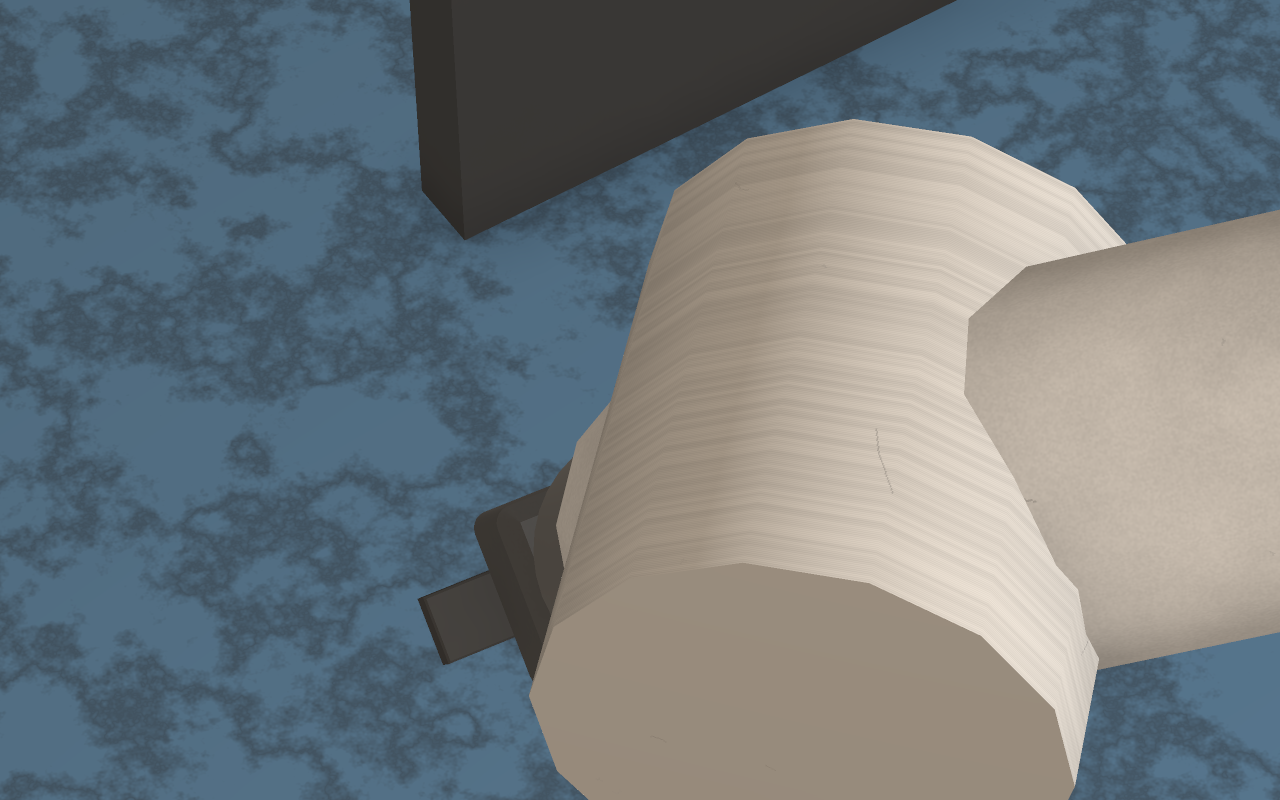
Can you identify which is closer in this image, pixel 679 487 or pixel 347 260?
pixel 679 487

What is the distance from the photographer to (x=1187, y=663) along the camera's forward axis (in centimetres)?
219.1

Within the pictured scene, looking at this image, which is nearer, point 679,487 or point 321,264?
point 679,487

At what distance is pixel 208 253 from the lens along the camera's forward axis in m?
2.349

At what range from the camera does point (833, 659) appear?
0.962m

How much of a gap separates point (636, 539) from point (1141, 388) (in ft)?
0.324

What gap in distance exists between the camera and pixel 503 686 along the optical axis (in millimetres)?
2187

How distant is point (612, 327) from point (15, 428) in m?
0.269

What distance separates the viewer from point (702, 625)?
0.962 metres

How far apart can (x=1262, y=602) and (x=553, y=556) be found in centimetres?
19.7

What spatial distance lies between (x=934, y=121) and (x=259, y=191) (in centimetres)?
31.4

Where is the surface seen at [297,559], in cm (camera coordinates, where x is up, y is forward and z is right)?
(-6.9, 223.3, -14.8)

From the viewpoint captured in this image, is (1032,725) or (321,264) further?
(321,264)

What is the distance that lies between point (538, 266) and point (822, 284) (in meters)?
1.355

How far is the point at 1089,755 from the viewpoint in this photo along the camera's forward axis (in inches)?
85.05

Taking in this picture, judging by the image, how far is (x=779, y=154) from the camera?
102.0 centimetres

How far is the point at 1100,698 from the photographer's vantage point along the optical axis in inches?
85.81

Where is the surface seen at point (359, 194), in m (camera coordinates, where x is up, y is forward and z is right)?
(0.094, 2.371, -0.129)

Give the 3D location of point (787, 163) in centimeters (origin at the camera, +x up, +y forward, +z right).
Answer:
(4.7, 101.7, 2.9)

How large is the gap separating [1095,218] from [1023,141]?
137.1 centimetres

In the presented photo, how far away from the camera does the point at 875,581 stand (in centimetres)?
94.3
